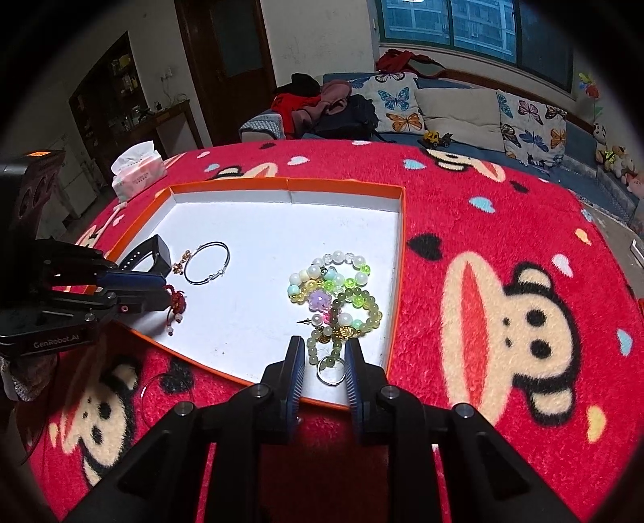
Depth estimate for point [300, 324], please.
17 cm
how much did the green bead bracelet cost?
can't tell from the photo
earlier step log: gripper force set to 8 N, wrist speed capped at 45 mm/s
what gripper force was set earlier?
The gripper force was set to 8 N.
Are the camera and the red monkey-print cloth at [503, 282] more than 30 cm apart? Yes or no?
no
Could you check which is nearer to the camera, the black wristband at [145, 256] or the red knotted charm at [177, 302]?
the red knotted charm
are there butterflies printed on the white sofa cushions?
Yes, the white cushions have butterflies on them.
Is the tissue pack at [139, 171] at a shallower depth than the orange-rimmed white tray at [346, 189]? Yes or no?
no
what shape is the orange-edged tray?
It's rectangular.
